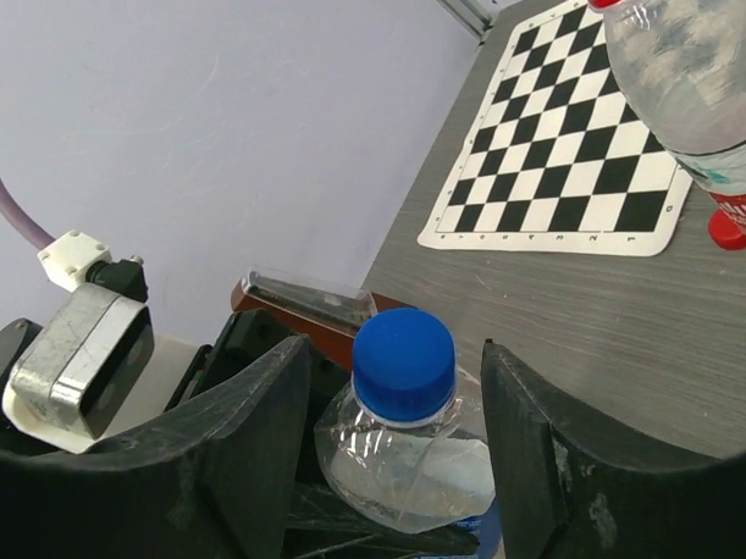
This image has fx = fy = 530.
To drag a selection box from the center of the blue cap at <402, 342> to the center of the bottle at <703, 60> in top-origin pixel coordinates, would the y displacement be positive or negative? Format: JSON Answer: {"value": "negative"}
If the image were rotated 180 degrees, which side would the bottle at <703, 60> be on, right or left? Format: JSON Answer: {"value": "left"}
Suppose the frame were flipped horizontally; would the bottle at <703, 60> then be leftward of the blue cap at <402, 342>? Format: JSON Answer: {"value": "yes"}
